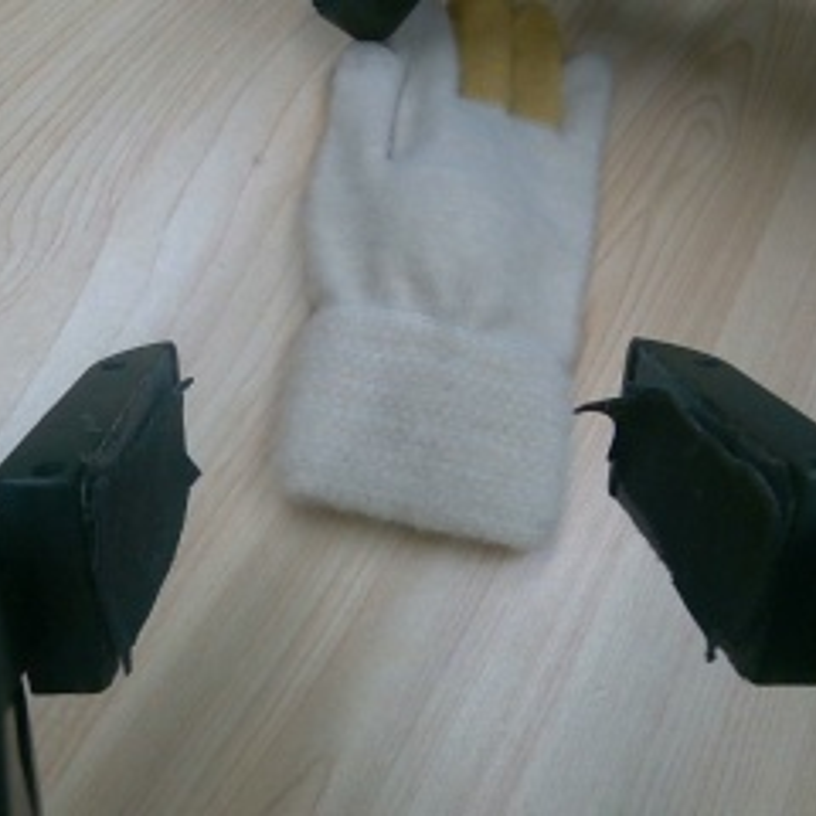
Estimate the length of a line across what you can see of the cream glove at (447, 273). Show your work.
Real size ≈ 8.4 cm
Endpoints: (308, 256), (581, 290)
Size in pixels = √((581 - 308)² + (290 - 256)²) = 275 px
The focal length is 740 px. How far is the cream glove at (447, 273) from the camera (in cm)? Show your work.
Distance = focal length × real size / size in pixels = 740 × 8.4 / 275 = 22.6 cm
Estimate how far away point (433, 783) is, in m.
0.173
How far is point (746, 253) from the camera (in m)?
0.249
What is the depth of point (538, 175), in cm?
24.6
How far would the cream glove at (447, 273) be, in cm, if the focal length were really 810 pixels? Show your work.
Distance = focal length × real size / size in pixels = 810 × 8.4 / 275 = 24.7 cm
